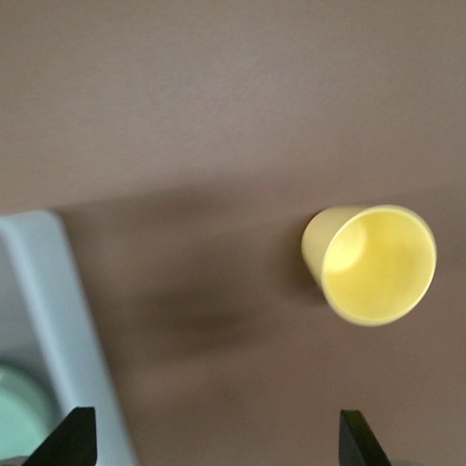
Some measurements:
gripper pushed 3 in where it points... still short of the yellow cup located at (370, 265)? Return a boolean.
true

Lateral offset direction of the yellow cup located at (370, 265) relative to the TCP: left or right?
right

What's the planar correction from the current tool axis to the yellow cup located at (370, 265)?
right by 4.3 in and up by 1.7 in

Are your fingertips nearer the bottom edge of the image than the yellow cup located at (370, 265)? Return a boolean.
true

